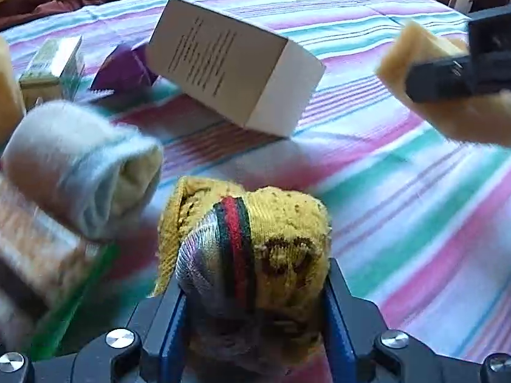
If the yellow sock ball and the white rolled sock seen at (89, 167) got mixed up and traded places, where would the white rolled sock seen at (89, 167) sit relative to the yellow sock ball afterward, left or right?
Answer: right
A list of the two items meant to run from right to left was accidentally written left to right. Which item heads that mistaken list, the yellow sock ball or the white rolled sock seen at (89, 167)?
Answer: the white rolled sock
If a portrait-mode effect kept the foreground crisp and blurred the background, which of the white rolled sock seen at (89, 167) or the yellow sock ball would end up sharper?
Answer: the yellow sock ball
